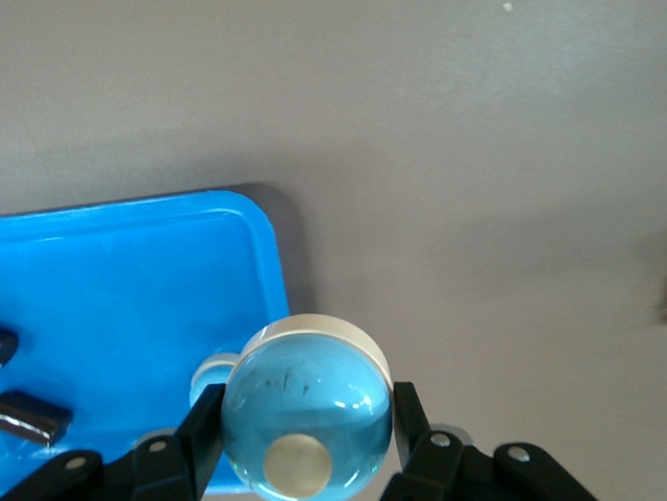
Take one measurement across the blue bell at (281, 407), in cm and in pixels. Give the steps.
Real size ≈ 5.6 cm
Edges: (222, 407), (392, 407)
Apparent size = 392 - 222 = 170 px
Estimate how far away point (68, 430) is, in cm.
37.8
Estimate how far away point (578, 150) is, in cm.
27.8
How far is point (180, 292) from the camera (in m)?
0.327
